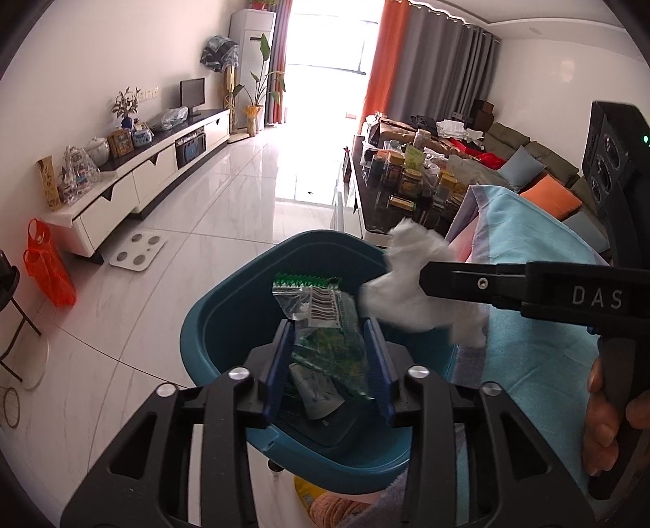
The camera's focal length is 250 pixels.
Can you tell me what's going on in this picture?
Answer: A hand-held gripper is positioned over a blue bin with some rubbish in it, in a bright living room with a sofa, a cluttered table and a long white cabinet.
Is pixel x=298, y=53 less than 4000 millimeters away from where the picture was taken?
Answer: Yes
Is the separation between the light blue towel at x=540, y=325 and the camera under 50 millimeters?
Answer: No
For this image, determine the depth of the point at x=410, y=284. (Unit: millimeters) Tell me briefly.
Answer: That's 133 millimeters.
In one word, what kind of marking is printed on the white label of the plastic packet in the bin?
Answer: Barcode
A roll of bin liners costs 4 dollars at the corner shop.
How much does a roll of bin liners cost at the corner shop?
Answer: A roll of bin liners costs 4 dollars.
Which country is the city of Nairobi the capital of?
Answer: Nairobi is the capital of Kenya.
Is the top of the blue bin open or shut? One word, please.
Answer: Open
